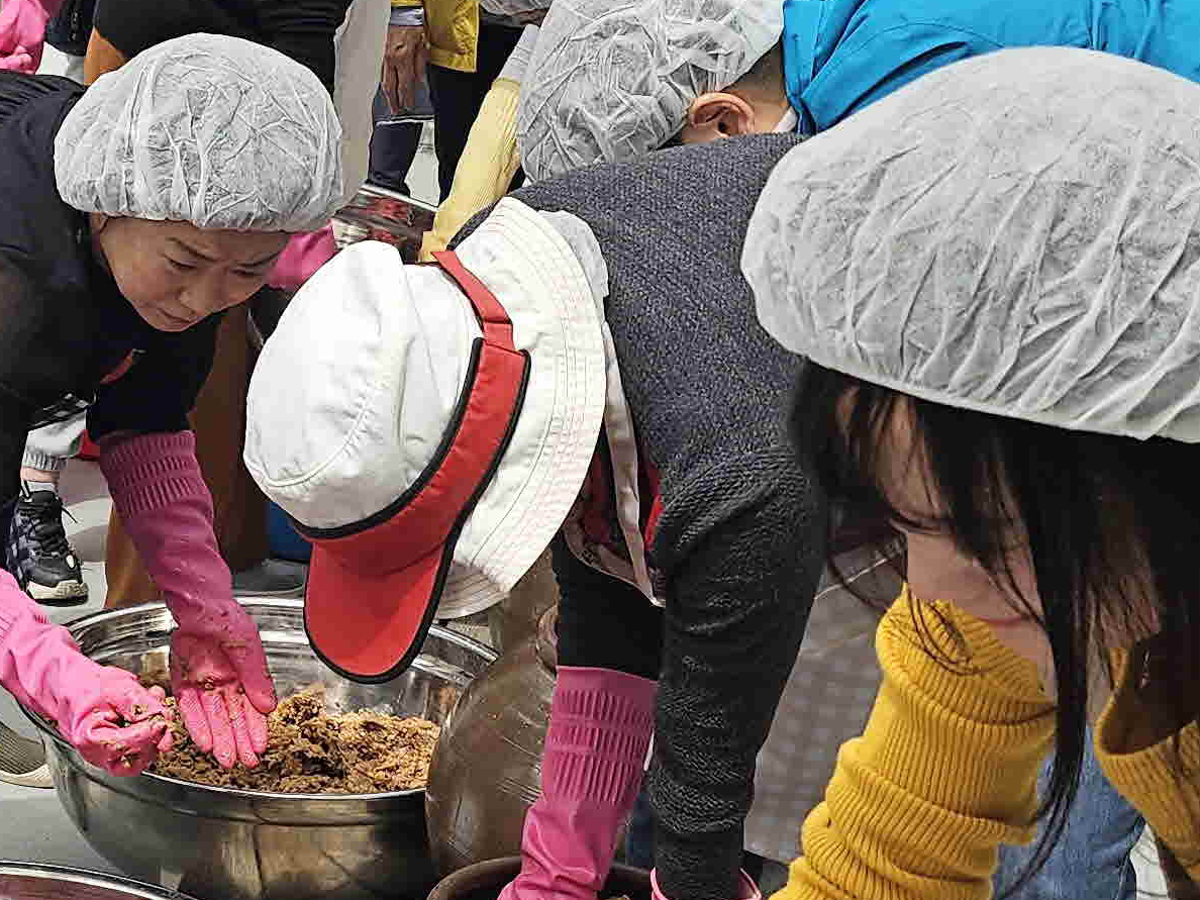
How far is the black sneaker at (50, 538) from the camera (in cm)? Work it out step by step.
Edge pixels: (25, 485), (61, 607)
Physical size parallel to the image plane ≈ 21.6 cm
Size in the image = √((61 - 25)² + (607 - 485)²) = 127 px
Focal length ≈ 2380 px
Distance from the camera = focal length · physical size / size in the image = 2380 · 21.6 / 127 = 404.8 cm
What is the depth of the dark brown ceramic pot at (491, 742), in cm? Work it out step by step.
Edge pixels: (507, 632), (470, 864)
Physical size parallel to the image plane ≈ 25.1 cm
Size in the image = √((507 - 470)² + (864 - 632)²) = 235 px
Distance from the camera = focal length · physical size / size in the image = 2380 · 25.1 / 235 = 254.2 cm
